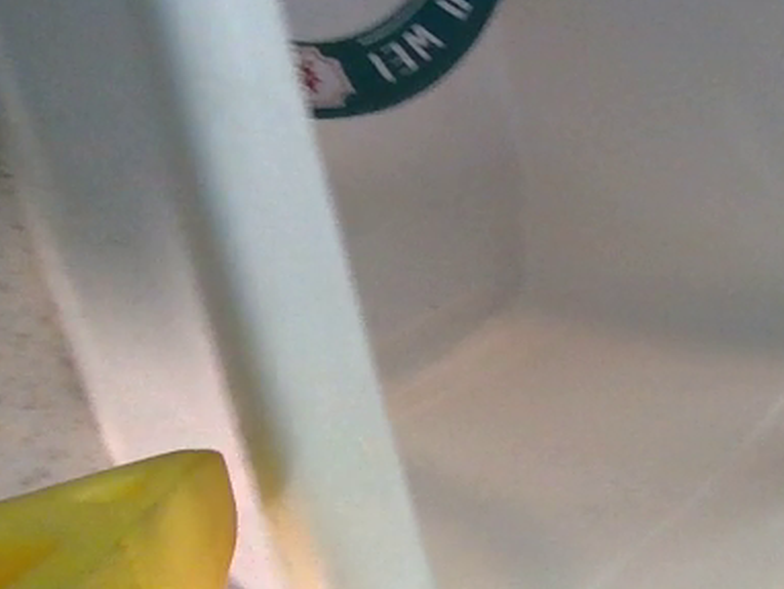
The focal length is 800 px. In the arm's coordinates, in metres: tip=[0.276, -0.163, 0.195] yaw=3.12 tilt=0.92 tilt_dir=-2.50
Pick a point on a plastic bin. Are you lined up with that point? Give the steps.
Plastic bin: at (668, 259)
Going straight down, the gripper lands at: (90, 358)
Error right in the image: about 0.188 m
Error up in the image: about 0.022 m
Image right, in the arm's axes = (cos(yaw), sin(yaw)) = (cos(3.12), sin(3.12)) = (-1.000, 0.022)
Image up, in the arm's axes = (-sin(yaw), cos(yaw)) = (-0.022, -1.000)
Move = error right * image right + error up * image up = 0.188 * (-1.000, 0.022) + 0.022 * (-0.022, -1.000) = (-0.188, -0.018) m
Goal = tip + move = (0.276, -0.163) + (-0.188, -0.018) = (0.088, -0.181) m
Length of the move = sqrt((-0.188)^2 + (-0.018)^2) = 0.189 m
Lined up (within 0.02 m)? 0.189 >= 0.02, so no
